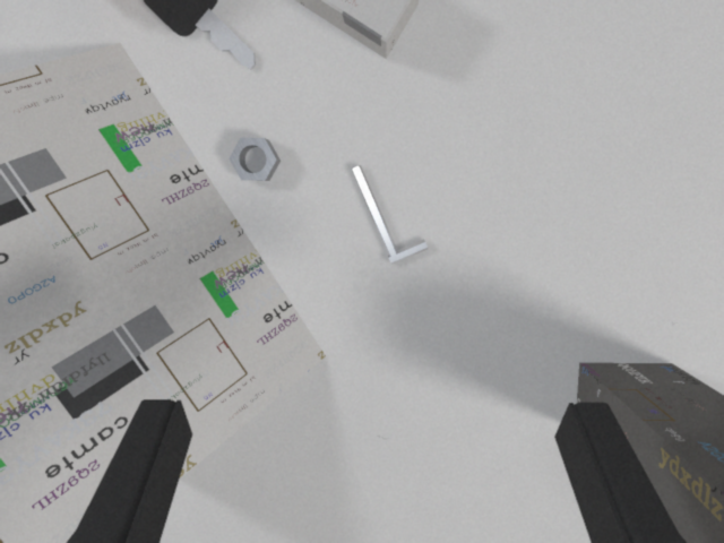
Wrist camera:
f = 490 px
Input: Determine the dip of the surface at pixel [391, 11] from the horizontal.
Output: 1°.
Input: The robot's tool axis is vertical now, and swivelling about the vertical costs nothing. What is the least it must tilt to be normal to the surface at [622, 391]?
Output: 90°.
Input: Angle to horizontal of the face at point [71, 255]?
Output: 41°.
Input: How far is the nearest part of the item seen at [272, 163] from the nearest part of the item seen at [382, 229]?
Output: 2.8 cm.
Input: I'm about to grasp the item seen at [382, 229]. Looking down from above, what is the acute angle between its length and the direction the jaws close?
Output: 66°.
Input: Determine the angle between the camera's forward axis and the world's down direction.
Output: 10°.
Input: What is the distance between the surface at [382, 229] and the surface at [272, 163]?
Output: 5.0 cm.
